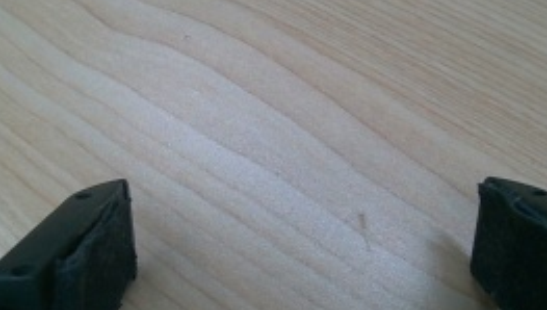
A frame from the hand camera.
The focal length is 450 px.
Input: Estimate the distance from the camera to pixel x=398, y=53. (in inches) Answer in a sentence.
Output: The estimated depth of pixel x=398, y=53 from the camera is 5.4 inches.
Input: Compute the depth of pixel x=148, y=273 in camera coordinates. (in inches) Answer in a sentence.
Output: Pixel x=148, y=273 is at a depth of 4.0 inches.
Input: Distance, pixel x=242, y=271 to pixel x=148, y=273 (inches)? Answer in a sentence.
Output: distance from pixel x=242, y=271 to pixel x=148, y=273 is roughly 0.8 inches
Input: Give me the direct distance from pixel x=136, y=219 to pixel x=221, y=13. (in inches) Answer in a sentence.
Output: Measured in 3D, the distance from pixel x=136, y=219 to pixel x=221, y=13 is 2.9 inches.
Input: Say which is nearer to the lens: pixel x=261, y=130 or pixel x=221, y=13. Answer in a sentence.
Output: Looking at pixel x=261, y=130 and pixel x=221, y=13, what sits nearer the lens is pixel x=261, y=130.
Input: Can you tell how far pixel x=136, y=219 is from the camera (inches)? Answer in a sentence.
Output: The image puts pixel x=136, y=219 at a depth of 4.2 inches.
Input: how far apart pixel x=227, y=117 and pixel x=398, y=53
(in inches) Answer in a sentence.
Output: The vector from pixel x=227, y=117 to pixel x=398, y=53 has a length of 2.2 inches.
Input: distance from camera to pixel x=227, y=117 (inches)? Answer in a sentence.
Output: Seen from the camera, pixel x=227, y=117 lies at a depth of 4.9 inches.
